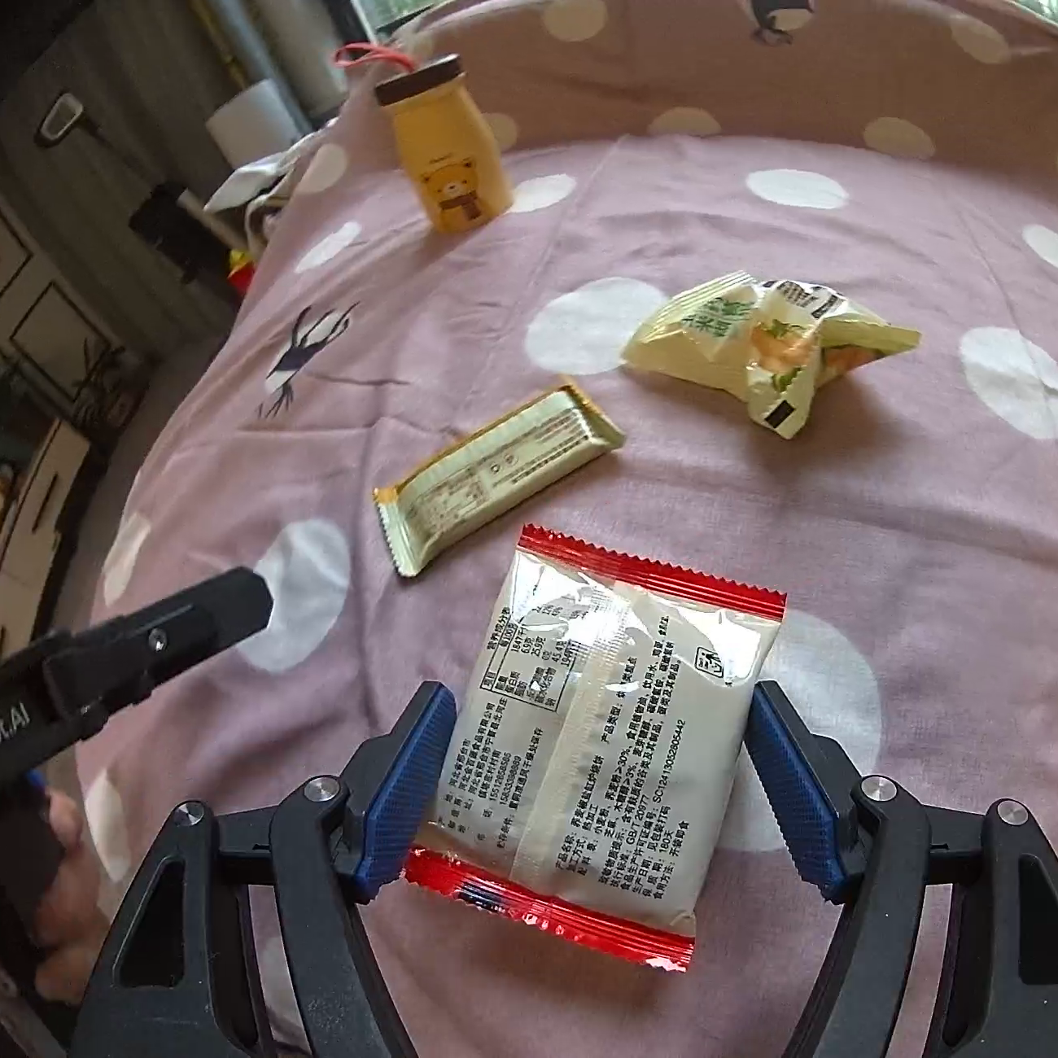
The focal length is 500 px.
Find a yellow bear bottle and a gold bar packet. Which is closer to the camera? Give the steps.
Yellow bear bottle: at (446, 168), depth ~ 25.4 cm
Gold bar packet: at (495, 477), depth ~ 17.8 cm
Depths: 17.8 < 25.4
Closer: gold bar packet
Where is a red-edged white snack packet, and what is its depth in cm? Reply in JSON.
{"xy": [605, 733], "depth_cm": 10.0}
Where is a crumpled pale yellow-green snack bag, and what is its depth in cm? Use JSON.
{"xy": [767, 343], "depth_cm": 16.0}
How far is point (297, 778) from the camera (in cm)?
14.7
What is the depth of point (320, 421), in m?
0.229
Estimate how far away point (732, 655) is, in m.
0.109
